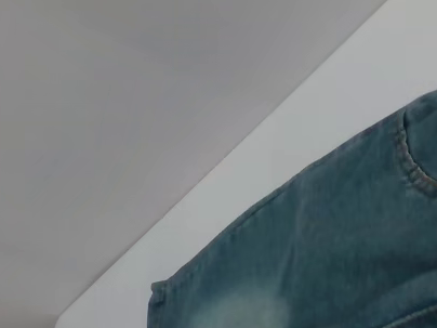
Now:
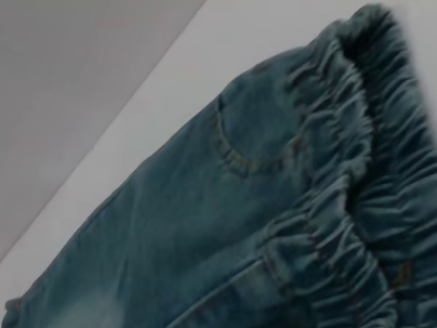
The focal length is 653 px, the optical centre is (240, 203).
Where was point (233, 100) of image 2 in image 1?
[420, 119]
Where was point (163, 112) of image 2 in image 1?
[326, 118]
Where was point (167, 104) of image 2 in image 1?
[330, 111]
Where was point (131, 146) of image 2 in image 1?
[287, 148]
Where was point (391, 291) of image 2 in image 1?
out of view
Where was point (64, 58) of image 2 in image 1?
[230, 63]
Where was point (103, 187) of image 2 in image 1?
[255, 185]
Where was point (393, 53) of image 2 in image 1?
out of view
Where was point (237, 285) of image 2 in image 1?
out of view
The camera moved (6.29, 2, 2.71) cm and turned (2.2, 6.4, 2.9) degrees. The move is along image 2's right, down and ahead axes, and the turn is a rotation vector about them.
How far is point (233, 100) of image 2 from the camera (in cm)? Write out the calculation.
Same point in image 1: (420, 119)
Lens distortion: small
With the camera's turn undone = (420, 119) rotated by (-2.2, -6.4, -2.9) degrees = (339, 139)
Parallax in x = 339 - 233 = 106 px
Pixels from centre = 339 - 240 = 99 px
Depth = (focal length * move right - pixels from centre * move ahead) / parallax = (653 * 6.29 - 99 * 2.71) / 106 = (4107.37 - 268.29) / 106 = 3839.08 / 106 = 36.2 cm
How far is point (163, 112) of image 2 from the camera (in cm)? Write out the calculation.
Same point in image 1: (326, 118)
Lens distortion: small
With the camera's turn undone = (326, 118) rotated by (-2.2, -6.4, -2.9) degrees = (249, 142)
Parallax in x = 249 - 163 = 86 px
Pixels from centre = 249 - 240 = 9 px
Depth = (focal length * move right - pixels from centre * move ahead) / parallax = (653 * 6.29 - 9 * 2.71) / 86 = (4107.37 - 24.39) / 86 = 4082.98 / 86 = 47.5 cm
